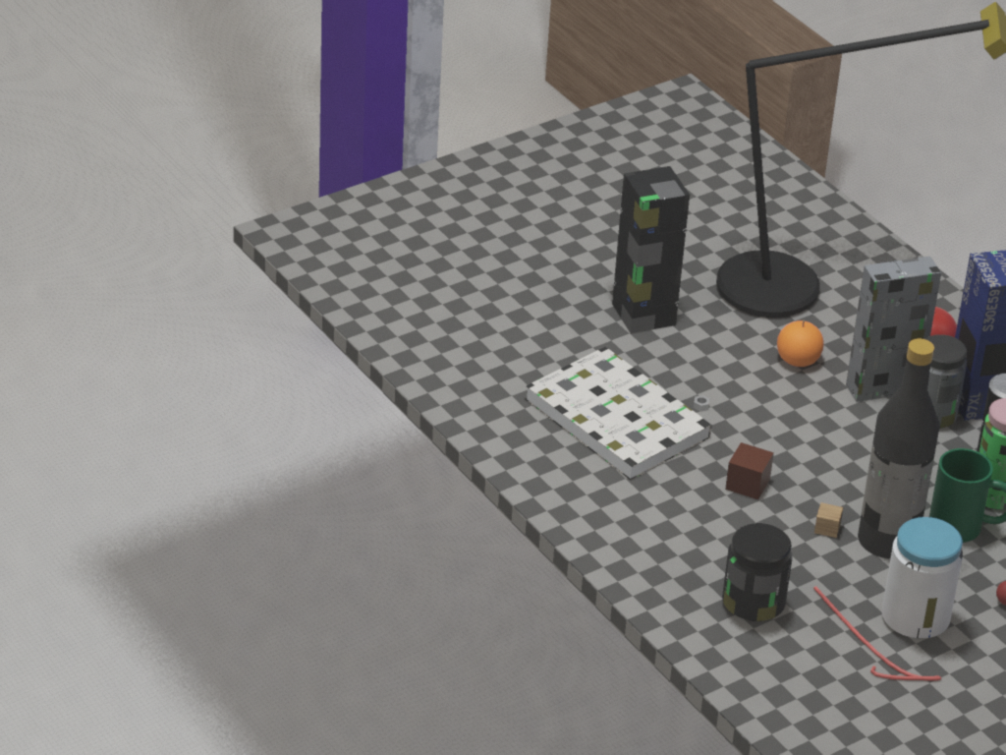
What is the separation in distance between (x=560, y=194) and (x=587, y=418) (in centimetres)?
53.4

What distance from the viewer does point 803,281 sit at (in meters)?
4.101

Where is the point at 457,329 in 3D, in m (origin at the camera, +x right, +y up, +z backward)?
(-0.061, 0.064, -4.007)

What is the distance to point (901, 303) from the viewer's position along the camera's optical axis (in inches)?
151.24

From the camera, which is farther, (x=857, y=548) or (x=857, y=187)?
(x=857, y=187)

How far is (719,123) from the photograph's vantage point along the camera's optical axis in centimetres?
443.3

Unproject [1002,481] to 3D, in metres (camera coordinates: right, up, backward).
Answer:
(0.622, -0.129, -3.734)

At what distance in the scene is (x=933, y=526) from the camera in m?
3.539

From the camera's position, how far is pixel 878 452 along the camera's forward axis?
3.607 metres

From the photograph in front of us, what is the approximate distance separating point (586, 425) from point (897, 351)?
42.1 cm

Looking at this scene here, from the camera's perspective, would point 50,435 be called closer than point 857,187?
Yes

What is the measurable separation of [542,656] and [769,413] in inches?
36.89

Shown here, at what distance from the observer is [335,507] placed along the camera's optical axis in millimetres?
4956

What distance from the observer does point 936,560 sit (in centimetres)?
349.6

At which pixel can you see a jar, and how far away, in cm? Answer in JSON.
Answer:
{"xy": [922, 578], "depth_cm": 351.0}

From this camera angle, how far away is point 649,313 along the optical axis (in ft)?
13.147

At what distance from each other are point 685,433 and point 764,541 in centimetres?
30.9

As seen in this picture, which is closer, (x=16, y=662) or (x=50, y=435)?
(x=16, y=662)
